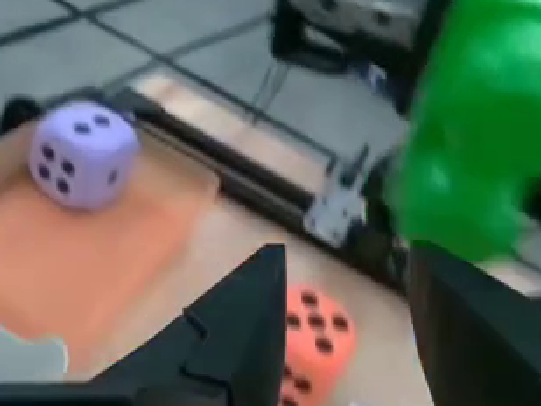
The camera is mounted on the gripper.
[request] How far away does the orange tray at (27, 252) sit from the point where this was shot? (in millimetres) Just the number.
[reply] 513
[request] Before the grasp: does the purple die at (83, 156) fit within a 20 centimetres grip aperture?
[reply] yep
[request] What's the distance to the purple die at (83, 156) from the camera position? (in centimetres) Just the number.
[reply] 53.9
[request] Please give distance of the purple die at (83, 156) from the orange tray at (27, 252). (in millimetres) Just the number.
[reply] 101
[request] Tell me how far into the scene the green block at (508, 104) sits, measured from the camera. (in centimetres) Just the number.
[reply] 10.2
